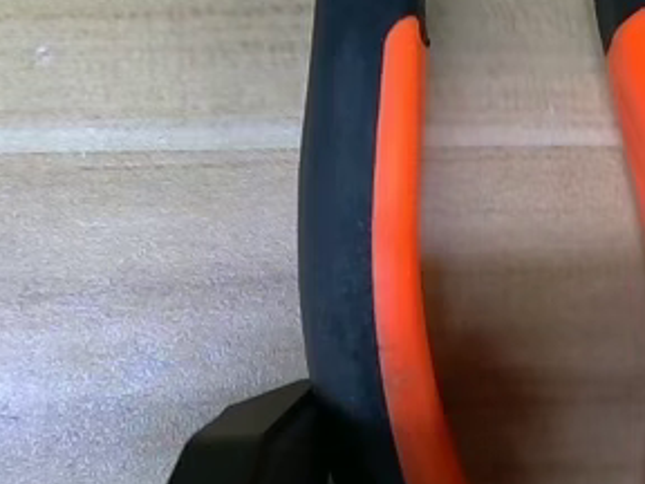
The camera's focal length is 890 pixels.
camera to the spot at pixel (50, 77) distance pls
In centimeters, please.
11.9 centimeters
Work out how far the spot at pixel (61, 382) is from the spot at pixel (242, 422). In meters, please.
0.036 meters
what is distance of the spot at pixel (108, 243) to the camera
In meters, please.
0.114 meters
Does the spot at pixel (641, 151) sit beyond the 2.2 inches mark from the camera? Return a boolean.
true
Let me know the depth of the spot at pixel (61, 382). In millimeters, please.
111 millimeters
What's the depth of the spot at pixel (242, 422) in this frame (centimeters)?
8.3 centimeters
